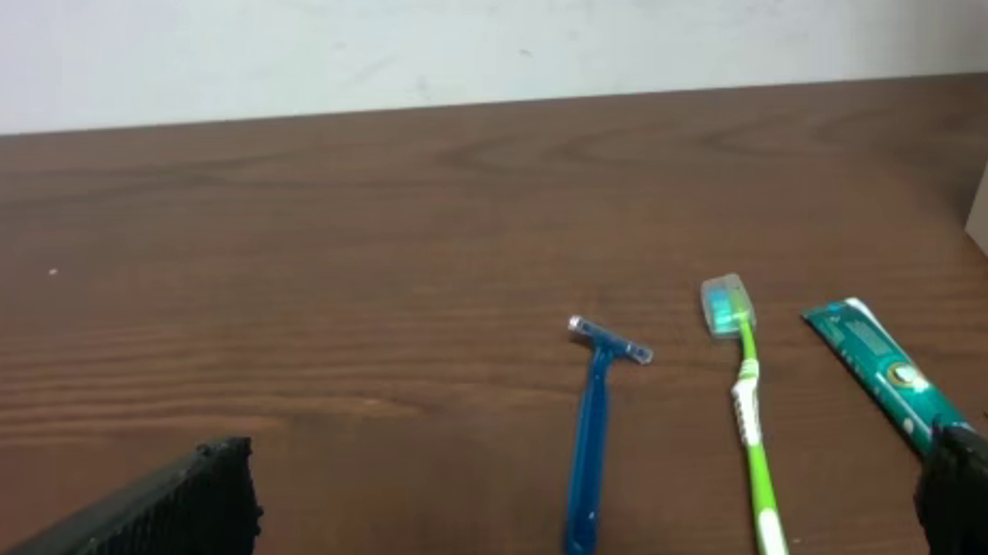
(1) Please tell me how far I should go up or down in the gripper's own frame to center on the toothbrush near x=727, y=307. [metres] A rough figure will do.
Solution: 0.12m down
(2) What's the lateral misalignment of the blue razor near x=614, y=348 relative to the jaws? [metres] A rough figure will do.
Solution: 0.02m right
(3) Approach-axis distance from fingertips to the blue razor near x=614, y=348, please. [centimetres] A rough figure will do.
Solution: ~22cm
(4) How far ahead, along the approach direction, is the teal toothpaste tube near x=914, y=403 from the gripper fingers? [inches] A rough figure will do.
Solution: ~6in
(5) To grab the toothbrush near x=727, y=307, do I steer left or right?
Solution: right
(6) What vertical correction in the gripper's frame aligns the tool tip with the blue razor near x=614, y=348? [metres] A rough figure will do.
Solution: 0.14m down
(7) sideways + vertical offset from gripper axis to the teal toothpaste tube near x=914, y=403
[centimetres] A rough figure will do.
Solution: 15cm right, then 13cm down
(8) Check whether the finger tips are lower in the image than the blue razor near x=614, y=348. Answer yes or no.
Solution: yes
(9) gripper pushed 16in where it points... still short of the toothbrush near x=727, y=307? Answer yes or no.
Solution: no
